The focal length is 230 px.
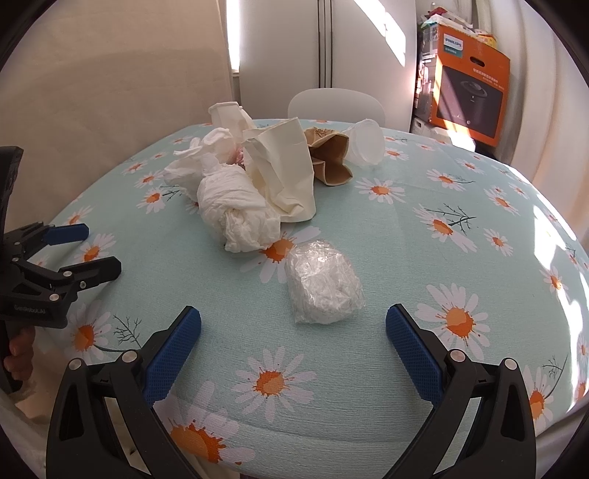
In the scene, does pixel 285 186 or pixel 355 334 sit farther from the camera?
pixel 285 186

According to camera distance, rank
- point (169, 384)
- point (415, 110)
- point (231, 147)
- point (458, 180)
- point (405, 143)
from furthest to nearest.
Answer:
point (415, 110) → point (405, 143) → point (458, 180) → point (231, 147) → point (169, 384)

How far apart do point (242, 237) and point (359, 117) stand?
857 mm

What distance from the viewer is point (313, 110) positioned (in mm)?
785

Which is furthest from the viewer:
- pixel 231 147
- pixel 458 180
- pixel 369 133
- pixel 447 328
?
pixel 458 180

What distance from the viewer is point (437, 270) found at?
5.39 inches

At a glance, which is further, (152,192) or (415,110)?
(415,110)

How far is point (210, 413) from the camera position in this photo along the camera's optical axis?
78 millimetres

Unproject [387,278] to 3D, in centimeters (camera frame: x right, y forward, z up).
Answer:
(6.3, 13.5, -2.1)

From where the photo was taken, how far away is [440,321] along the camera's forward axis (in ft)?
0.35

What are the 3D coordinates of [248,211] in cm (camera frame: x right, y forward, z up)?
(-2.5, 13.5, 2.1)

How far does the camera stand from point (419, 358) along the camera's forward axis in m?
0.07

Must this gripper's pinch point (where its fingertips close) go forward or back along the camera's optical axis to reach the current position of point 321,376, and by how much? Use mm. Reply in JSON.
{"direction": "back", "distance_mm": 36}

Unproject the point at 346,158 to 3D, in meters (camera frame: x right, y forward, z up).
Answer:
(0.073, 0.266, 0.111)

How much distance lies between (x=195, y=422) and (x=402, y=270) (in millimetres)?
150

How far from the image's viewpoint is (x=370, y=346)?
102 millimetres

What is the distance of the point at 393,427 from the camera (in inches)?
2.72

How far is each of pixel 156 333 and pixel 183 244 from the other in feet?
0.32

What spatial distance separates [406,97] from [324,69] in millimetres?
468

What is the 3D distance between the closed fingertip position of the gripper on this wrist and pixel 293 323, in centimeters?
1.5

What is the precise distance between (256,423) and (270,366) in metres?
0.03

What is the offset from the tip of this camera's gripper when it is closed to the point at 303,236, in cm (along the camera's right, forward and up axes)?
(0.9, 3.8, 4.4)

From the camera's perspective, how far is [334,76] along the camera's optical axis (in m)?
0.93

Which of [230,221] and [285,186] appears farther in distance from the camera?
[285,186]

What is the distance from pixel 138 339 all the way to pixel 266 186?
0.452ft

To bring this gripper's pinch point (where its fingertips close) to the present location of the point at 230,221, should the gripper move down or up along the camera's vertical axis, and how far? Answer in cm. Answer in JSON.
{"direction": "up", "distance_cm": 5.1}

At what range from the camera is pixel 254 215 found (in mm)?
136
